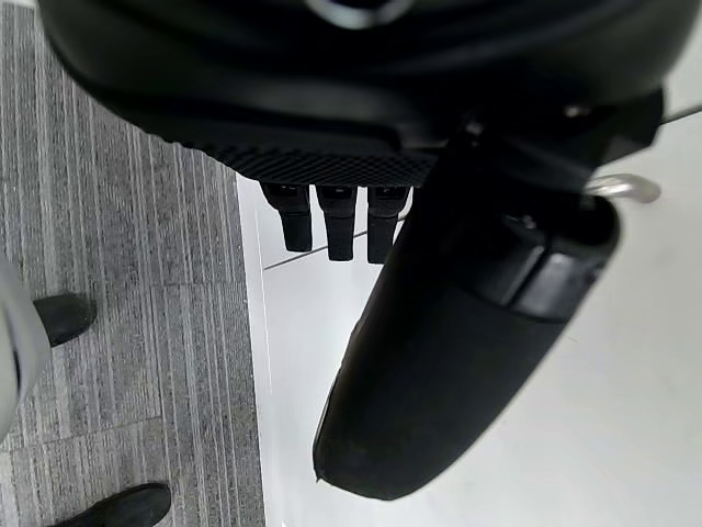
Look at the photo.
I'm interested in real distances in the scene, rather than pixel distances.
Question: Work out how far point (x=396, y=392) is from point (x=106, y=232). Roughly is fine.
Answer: 62 cm

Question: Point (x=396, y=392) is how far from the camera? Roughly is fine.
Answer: 5 cm

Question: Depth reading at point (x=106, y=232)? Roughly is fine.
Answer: 51 cm

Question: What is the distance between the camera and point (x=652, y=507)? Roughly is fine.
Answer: 14 cm

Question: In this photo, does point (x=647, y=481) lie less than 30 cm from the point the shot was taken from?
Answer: Yep

